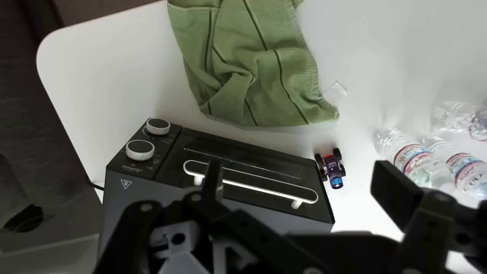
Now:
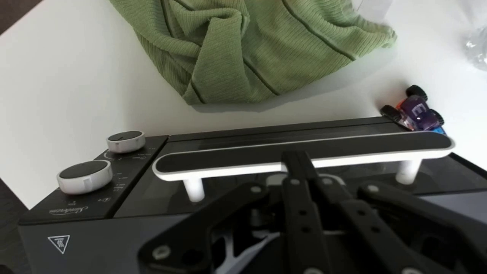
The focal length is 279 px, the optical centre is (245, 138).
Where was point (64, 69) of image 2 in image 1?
[126, 59]
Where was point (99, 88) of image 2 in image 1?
[146, 80]
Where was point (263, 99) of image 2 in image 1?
[248, 125]
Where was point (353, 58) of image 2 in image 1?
[308, 123]
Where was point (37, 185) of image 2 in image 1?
[80, 124]
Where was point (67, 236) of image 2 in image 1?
[130, 182]
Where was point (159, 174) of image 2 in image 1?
[186, 170]
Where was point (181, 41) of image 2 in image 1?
[211, 78]
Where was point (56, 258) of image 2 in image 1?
[121, 190]
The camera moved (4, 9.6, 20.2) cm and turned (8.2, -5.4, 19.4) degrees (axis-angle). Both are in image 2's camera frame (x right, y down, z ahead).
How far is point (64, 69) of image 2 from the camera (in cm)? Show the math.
Match in image 1: (126, 59)
Lens distortion: small
With the camera's turn undone = (126, 59) rotated by (-8.2, 5.4, -19.4) degrees = (146, 139)
Shift in x = 146 - 64 = 82 px
Pixels from centre = 146 - 245 = -99 px
Depth = (focal length * move right - pixels from centre * move ahead) / shift = (279 * 4 - (-99) * 20.2) / 82 = (1116 - (-1999.8)) / 82 = 3115.8 / 82 = 38.0 cm
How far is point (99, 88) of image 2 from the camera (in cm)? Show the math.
Match in image 1: (146, 80)
Lens distortion: small
With the camera's turn undone = (146, 80) rotated by (-8.2, 5.4, -19.4) degrees = (169, 151)
Shift in x = 169 - 99 = 70 px
Pixels from centre = 169 - 245 = -76 px
Depth = (focal length * move right - pixels from centre * move ahead) / shift = (279 * 4 - (-76) * 20.2) / 70 = (1116 - (-1535.2)) / 70 = 2651.2 / 70 = 37.9 cm
